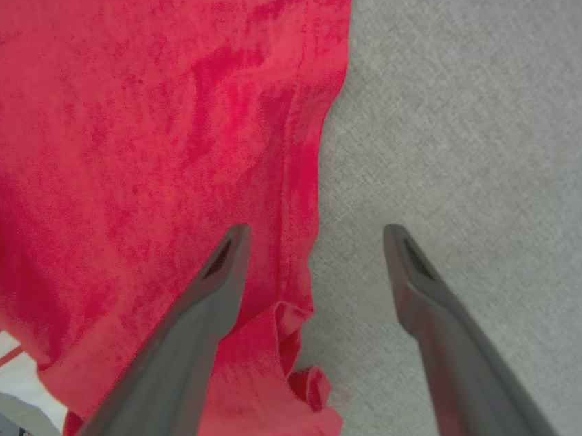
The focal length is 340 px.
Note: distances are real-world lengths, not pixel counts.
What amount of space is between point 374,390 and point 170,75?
18.3cm

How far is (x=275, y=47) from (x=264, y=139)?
3.7cm

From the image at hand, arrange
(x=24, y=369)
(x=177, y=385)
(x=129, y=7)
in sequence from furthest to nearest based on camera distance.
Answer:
1. (x=24, y=369)
2. (x=129, y=7)
3. (x=177, y=385)

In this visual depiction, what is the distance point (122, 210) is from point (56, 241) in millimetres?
29

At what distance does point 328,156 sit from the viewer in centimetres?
14.8

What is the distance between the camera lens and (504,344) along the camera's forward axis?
0.599ft

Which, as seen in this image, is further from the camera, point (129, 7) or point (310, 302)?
point (310, 302)

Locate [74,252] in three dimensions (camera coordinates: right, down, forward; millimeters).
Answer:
(-88, 14, 141)

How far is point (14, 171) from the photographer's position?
131 millimetres

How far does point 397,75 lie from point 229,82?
0.07 m

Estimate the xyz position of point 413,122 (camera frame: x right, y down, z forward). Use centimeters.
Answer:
(5.5, -4.4, 14.8)

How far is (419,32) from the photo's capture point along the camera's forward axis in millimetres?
140

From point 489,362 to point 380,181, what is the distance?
101mm

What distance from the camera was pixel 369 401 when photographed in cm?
18.2

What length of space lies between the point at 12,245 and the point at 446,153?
188mm

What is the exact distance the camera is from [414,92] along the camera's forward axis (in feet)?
0.48

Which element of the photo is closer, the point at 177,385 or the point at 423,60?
the point at 177,385

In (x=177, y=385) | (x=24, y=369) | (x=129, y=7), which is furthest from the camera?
(x=24, y=369)

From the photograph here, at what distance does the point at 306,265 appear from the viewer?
15.4 centimetres

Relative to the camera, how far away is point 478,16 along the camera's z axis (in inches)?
5.58

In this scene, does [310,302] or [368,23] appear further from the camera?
[310,302]

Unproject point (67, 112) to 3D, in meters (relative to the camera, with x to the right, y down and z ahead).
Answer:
(-0.084, -0.040, 0.128)

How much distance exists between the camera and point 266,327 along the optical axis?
136 millimetres
